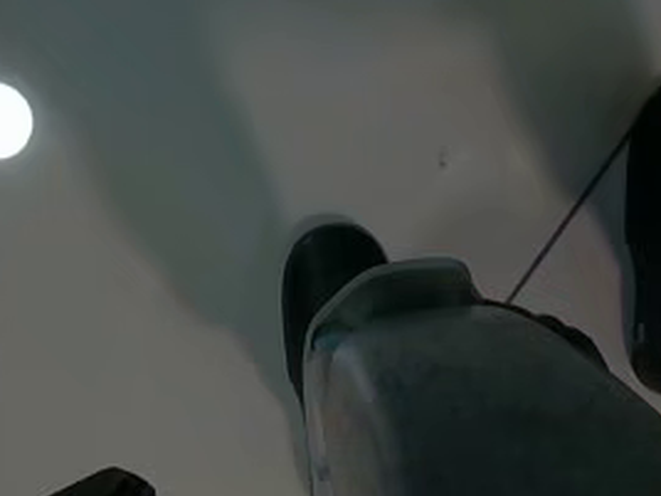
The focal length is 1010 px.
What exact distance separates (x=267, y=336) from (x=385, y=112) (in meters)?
0.148

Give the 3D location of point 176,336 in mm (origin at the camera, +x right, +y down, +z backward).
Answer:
(-91, 53, -593)

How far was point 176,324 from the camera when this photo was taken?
0.592 metres

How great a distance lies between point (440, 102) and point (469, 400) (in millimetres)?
443

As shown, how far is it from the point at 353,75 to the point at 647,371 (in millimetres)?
244

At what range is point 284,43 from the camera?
0.587m

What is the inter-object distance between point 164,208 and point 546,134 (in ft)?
0.746

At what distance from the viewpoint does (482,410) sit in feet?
0.540

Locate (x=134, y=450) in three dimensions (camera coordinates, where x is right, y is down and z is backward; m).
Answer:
(-0.118, 0.122, -0.597)

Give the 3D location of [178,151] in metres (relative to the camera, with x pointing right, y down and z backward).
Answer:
(-0.086, -0.054, -0.584)

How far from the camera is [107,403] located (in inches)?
23.35

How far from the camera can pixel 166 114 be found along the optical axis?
581 millimetres

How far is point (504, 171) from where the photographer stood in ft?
1.989

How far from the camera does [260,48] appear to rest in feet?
1.922

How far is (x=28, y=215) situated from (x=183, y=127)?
4.03 inches

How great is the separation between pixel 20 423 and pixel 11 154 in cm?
15.7

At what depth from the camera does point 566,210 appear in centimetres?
60.9

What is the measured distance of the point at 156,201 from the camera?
23.06 inches
